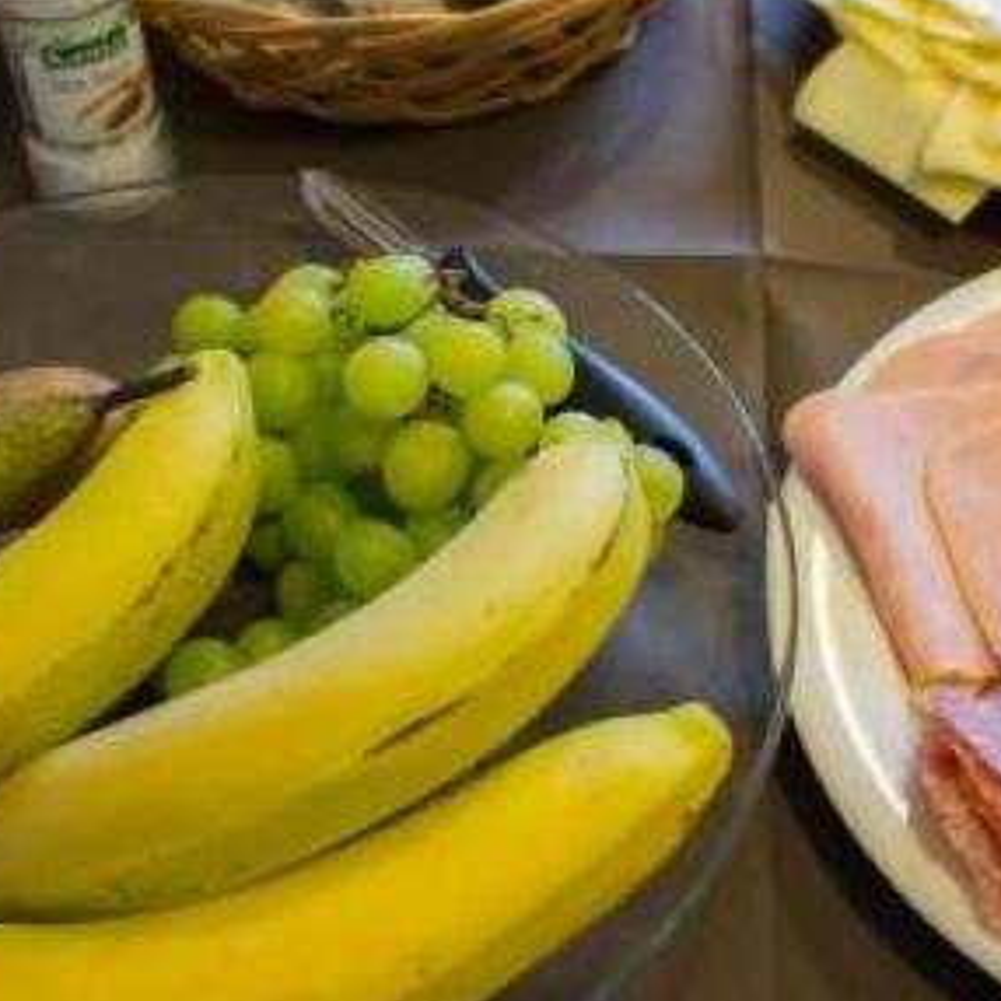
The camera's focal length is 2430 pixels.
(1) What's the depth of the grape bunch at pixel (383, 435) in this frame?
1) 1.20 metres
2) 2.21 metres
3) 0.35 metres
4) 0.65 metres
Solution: 4)
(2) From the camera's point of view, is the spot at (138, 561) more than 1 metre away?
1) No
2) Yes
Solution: 1)
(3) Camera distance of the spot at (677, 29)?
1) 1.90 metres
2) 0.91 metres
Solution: 2)
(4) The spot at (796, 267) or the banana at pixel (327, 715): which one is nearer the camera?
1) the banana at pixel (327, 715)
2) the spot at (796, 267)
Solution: 1)
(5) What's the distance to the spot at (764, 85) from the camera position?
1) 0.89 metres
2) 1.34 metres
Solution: 1)
